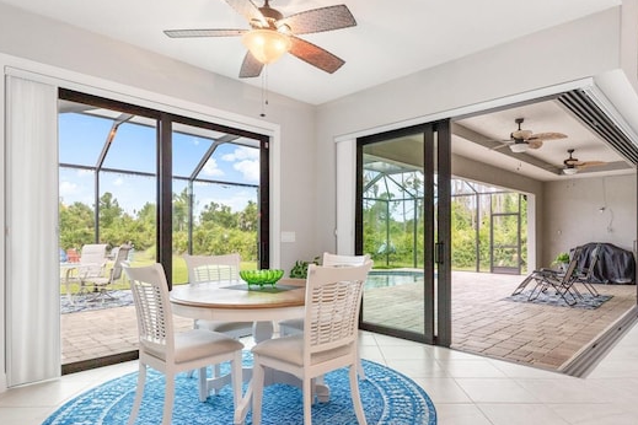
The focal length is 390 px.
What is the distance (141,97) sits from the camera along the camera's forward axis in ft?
11.9

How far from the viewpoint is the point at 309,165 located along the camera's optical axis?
5.01 metres

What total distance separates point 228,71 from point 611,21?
3.29 metres

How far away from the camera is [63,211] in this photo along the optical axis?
3645 mm

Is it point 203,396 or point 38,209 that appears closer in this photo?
point 203,396

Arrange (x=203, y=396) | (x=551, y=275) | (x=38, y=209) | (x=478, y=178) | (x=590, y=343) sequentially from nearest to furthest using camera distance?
(x=203, y=396) → (x=38, y=209) → (x=590, y=343) → (x=551, y=275) → (x=478, y=178)

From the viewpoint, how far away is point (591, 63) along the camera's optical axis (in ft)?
9.35

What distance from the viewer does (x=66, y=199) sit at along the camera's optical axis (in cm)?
372

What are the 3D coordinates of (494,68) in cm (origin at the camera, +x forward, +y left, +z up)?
(340, -154, 126)

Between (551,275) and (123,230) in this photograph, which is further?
(551,275)

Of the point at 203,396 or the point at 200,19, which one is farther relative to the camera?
the point at 200,19

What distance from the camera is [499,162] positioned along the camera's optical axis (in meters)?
8.49

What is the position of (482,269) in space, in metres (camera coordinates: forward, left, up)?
(11.73, -5.04, -1.76)

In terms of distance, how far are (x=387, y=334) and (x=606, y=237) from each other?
8.54m

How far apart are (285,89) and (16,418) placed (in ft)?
12.1

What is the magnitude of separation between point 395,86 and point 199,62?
6.53 feet

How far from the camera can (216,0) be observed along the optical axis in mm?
2871

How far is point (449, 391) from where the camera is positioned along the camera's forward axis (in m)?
2.68

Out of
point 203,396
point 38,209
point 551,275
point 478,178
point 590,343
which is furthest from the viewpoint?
point 478,178

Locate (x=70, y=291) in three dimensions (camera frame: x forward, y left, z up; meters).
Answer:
(4.86, 3.00, -0.97)

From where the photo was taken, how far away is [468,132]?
6430mm

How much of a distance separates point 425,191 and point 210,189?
2339mm

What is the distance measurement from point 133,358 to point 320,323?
2349mm
